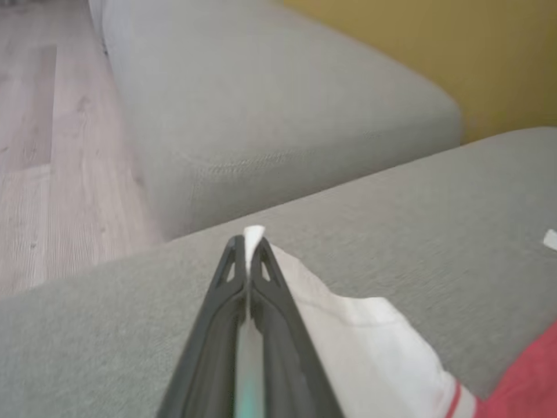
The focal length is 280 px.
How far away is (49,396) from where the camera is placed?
13.4cm

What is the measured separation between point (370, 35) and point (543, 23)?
14.05 inches

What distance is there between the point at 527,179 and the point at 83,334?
17.70 inches

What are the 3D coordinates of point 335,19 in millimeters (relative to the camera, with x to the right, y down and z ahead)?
(157, -532, 829)

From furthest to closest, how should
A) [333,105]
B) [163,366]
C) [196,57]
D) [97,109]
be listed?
[97,109]
[196,57]
[333,105]
[163,366]

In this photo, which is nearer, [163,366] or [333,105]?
[163,366]

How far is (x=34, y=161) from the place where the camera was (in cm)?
79.9

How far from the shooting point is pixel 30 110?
99.9cm

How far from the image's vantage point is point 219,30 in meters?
0.628

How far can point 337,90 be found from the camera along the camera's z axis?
0.482 m

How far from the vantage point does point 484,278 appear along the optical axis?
219 millimetres

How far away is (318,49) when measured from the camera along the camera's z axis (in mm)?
602

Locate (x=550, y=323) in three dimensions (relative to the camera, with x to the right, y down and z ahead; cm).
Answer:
(18.1, 7.6, 19.6)

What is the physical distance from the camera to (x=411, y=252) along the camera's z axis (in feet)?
0.769

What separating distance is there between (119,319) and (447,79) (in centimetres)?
70.5

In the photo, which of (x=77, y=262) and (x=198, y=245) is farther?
(x=77, y=262)

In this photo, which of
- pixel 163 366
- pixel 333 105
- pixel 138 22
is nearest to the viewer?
pixel 163 366

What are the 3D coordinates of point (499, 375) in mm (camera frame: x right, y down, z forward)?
(127, 96, 167)

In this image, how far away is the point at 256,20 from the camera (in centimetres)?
70.7

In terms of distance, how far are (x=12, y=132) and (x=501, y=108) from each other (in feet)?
4.547

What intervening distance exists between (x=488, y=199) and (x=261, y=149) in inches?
10.00

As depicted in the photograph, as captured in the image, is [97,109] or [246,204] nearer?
[246,204]

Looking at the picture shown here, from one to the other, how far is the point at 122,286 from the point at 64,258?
547 millimetres
